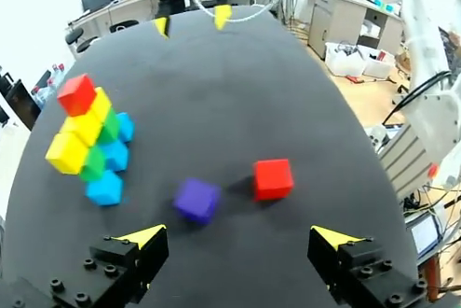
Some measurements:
Q: If you reflected this image in a mirror held along its bottom edge, would the reflection show the purple cube at (197, 198) to the left or right of the loose red cube at (274, 179)?
A: left
Q: To keep a tool well away from the purple cube at (197, 198), on which side of the loose red cube at (274, 179) should it wait, left or right in the image?
A: right
